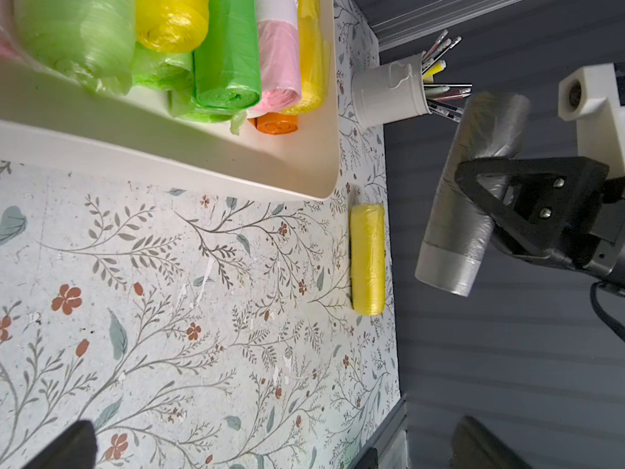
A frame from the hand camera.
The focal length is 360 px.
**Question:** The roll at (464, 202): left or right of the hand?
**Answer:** right

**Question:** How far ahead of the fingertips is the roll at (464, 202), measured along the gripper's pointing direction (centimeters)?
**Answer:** 18.2 centimeters

